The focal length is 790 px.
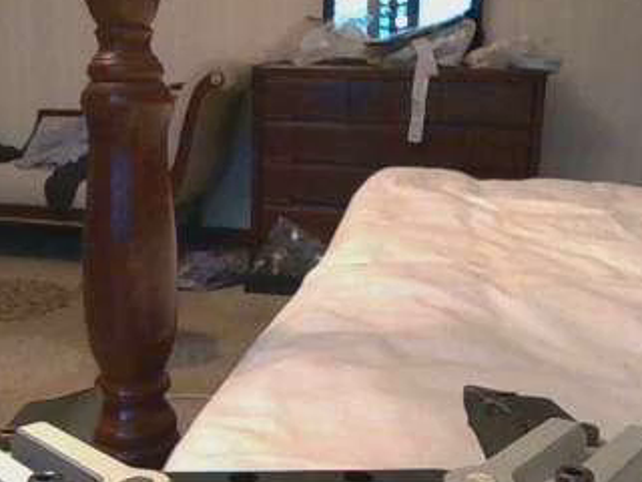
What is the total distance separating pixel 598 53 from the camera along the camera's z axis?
354.0cm

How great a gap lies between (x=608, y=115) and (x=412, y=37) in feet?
3.277

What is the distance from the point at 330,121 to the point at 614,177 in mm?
1330

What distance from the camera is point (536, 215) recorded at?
1.381 m

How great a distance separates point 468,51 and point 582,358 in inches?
116.01

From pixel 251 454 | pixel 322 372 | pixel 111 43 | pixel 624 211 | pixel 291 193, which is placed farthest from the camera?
pixel 291 193

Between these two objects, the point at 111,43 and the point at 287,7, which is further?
the point at 287,7

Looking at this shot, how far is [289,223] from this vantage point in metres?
3.347

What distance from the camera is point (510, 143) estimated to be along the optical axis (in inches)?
125.46

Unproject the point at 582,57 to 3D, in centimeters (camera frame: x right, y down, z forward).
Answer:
(113.5, -80.3, 355.0)

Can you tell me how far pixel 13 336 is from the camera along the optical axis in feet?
8.037

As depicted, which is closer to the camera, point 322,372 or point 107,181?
point 322,372

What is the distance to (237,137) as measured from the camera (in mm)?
3761

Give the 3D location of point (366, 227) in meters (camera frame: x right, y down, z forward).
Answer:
(0.066, -0.020, 1.208)

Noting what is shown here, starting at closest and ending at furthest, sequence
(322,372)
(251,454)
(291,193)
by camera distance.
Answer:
(251,454) < (322,372) < (291,193)

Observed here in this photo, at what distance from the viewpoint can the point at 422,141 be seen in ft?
10.584

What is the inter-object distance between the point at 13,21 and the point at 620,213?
3.346m

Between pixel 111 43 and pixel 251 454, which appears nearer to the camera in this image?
pixel 251 454

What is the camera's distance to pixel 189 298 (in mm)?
3013

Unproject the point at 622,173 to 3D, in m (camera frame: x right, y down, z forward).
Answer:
(1.325, -0.299, 3.623)

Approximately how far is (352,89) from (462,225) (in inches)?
80.55

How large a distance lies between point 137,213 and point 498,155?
8.552ft

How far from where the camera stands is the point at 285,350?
655 mm
